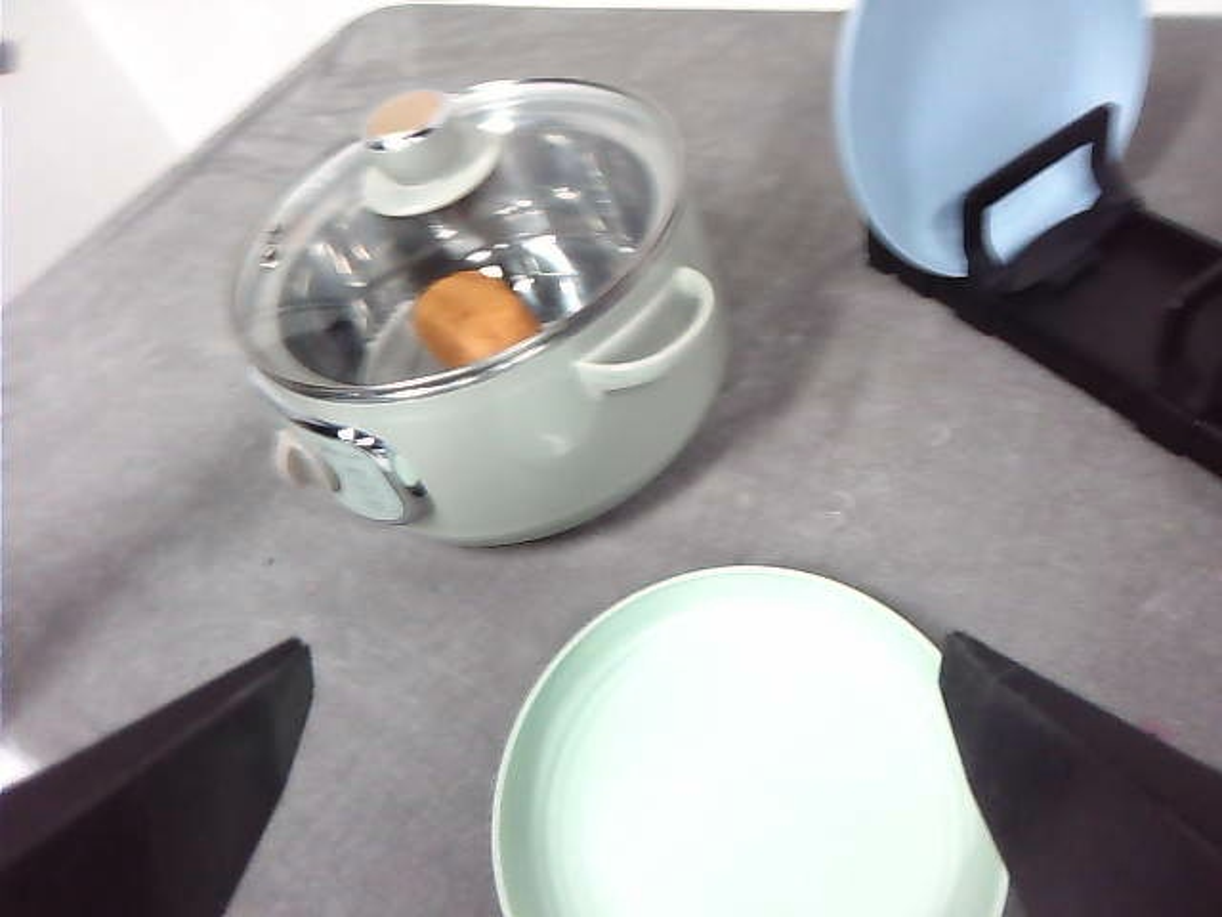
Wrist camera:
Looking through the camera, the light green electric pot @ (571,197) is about 19.7 in away.
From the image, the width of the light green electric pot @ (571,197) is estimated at 8.8 in.
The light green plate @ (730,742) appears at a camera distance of 14.6 in.
